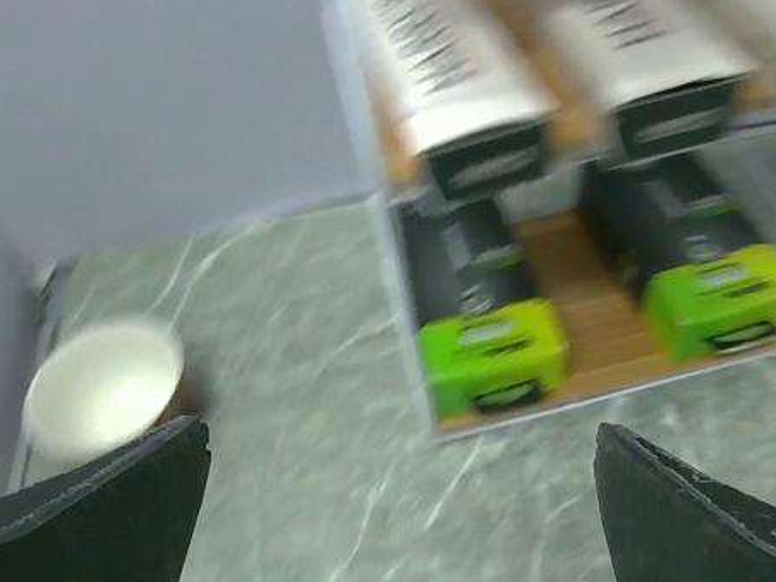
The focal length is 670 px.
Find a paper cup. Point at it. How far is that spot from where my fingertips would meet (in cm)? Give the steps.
Where the fingertips would meet: pixel (400, 436), depth ≈ 14.9 cm
Paper cup: pixel (105, 390), depth ≈ 53.8 cm
Ahead = object depth − fingertip depth = 53.8 − 14.9 = 38.9 cm
Right of the fingertips ≈ -25.3 cm
Down from the fingertips ≈ 1.0 cm
Straight-line distance = √(ahead² + right² + down²) = √(38.9² + (-25.3)² + 1.0²) = 46.4 cm
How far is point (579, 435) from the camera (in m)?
0.501
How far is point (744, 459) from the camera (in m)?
0.477
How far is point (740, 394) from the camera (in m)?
0.506
